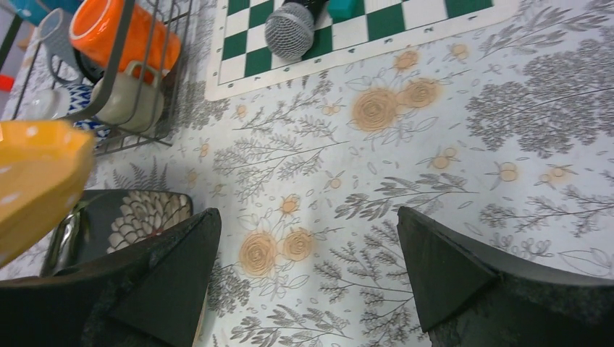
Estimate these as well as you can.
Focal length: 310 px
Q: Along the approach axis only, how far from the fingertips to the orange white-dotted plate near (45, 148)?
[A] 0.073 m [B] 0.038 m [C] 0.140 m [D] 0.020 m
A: A
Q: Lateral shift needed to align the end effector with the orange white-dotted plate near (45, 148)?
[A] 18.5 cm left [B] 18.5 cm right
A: A
